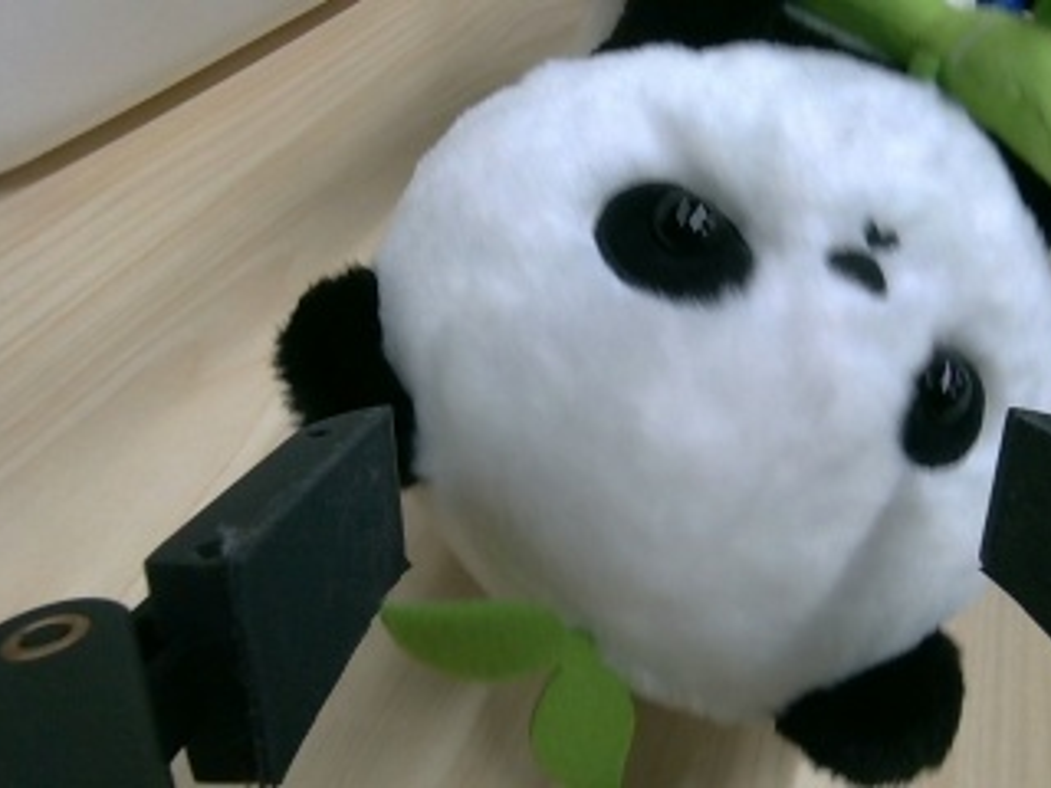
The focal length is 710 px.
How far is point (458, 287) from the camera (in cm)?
9.4
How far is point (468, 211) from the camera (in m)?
0.10
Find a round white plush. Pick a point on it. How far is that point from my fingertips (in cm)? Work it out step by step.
Where the fingertips would meet: at (695, 435), depth ≈ 11.2 cm
Round white plush: at (681, 490), depth ≈ 10.0 cm
Forward = object depth - fingertip depth = 10.0 - 11.2 = -1.2 cm
Right of the fingertips ≈ -0.3 cm
Down from the fingertips ≈ 0.7 cm
Total distance = sqrt(forward^2 + right^2 + down^2) = sqrt((-1.2)^2 + (-0.3)^2 + 0.7^2) = 1.4 cm
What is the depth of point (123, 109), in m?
0.22
